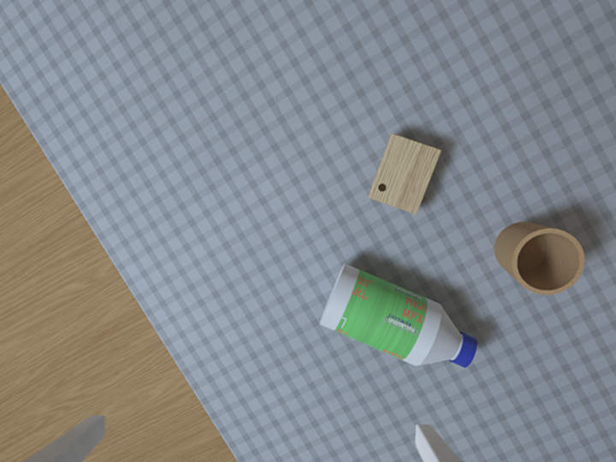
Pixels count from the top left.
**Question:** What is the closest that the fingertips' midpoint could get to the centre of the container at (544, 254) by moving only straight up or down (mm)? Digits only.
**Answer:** 175

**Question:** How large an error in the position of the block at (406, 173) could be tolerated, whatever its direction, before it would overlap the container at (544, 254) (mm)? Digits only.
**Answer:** 82

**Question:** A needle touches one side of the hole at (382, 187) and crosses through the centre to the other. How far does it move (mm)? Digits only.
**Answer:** 8

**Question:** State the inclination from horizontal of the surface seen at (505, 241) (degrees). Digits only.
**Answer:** 88

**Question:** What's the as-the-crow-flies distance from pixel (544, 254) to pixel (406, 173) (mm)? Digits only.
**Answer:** 156

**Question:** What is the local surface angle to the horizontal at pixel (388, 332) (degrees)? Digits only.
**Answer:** 5

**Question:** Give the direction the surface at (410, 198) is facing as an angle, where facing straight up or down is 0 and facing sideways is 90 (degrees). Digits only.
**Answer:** 0

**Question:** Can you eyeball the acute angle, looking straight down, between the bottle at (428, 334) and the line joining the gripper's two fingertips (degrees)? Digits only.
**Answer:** 20

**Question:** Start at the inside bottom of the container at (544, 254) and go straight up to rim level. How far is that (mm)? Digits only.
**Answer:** 59

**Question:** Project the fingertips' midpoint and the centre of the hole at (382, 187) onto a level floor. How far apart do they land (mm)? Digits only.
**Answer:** 66

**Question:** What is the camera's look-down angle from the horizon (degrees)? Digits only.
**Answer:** 78

